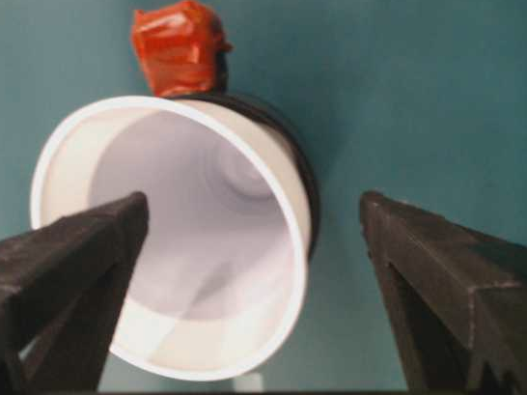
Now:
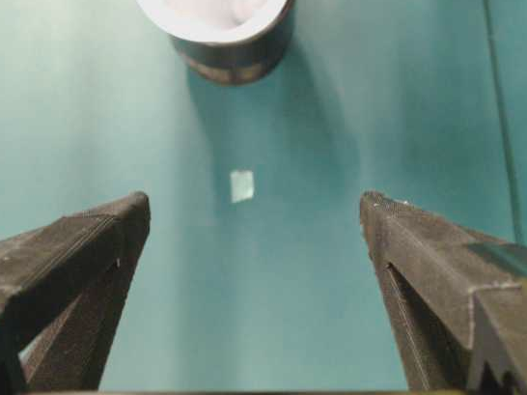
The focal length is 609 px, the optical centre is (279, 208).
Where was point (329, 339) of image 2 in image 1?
out of view
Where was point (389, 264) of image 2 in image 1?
on the gripper
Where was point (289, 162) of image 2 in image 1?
[306, 357]
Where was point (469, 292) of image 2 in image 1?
on the gripper
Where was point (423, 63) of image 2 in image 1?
[501, 214]
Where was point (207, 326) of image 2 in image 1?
out of view
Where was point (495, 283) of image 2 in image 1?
on the gripper
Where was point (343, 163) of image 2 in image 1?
[379, 358]
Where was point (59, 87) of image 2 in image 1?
out of view
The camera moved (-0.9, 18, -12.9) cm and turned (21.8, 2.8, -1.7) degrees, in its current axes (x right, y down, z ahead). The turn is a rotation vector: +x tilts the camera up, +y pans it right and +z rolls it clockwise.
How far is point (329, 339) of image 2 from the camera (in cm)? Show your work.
In image 1: out of view, so can't triangulate
Depth by eye ~ 32.5 cm
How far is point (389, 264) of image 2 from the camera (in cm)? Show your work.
In image 1: it moves with the camera, so can't triangulate
Depth by eye ~ 11.1 cm
